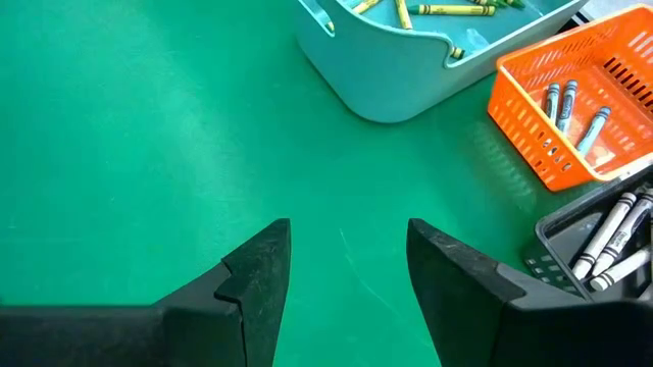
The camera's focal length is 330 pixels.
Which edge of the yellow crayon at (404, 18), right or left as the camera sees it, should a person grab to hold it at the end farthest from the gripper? right
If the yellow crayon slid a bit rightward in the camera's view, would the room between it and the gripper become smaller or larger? larger
